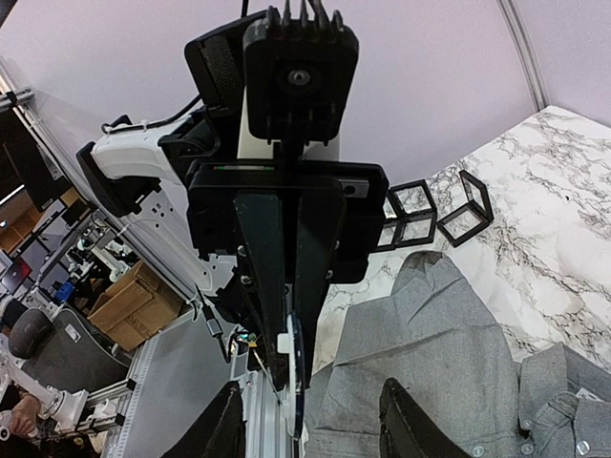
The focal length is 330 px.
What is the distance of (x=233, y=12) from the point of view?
510 millimetres

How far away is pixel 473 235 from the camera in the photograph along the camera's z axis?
465mm

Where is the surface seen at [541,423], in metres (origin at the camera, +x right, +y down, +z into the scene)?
(0.200, 0.166, 0.191)

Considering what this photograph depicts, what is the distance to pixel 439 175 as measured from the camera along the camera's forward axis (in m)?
0.636

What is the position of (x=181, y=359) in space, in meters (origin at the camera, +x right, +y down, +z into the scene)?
(-0.299, 0.315, 0.698)

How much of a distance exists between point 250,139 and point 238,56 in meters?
0.061

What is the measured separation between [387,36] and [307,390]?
2.059 ft

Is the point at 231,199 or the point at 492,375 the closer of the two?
the point at 231,199

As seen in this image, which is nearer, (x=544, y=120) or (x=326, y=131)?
(x=326, y=131)

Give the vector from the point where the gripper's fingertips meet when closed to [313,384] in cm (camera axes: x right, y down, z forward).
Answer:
(0.8, 16.9, 33.2)

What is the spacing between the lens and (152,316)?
85.1cm

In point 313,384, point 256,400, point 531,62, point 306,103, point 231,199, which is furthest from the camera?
point 531,62

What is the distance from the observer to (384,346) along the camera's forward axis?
0.351 meters

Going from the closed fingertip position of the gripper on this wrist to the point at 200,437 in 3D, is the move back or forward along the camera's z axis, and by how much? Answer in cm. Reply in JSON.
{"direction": "back", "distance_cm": 3.2}

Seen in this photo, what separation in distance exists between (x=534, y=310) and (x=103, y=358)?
1707 millimetres

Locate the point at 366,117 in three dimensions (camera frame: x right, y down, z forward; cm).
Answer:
(11.9, -22.1, 62.3)

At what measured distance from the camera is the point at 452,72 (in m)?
0.580

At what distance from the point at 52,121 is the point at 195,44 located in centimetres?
66.1

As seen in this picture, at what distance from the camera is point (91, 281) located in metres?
3.191

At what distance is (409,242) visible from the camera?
540 millimetres

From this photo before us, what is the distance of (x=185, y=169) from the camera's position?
0.872 feet

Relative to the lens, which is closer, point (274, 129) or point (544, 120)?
point (274, 129)

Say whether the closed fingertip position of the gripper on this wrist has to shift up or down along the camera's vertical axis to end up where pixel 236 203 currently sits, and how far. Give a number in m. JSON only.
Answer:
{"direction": "up", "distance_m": 0.063}

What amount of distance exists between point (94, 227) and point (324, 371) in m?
0.826

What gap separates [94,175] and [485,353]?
0.508 meters

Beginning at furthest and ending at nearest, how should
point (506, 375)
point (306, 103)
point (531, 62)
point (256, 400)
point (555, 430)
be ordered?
point (531, 62), point (256, 400), point (506, 375), point (555, 430), point (306, 103)

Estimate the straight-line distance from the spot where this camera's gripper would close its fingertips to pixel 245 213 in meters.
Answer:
0.075
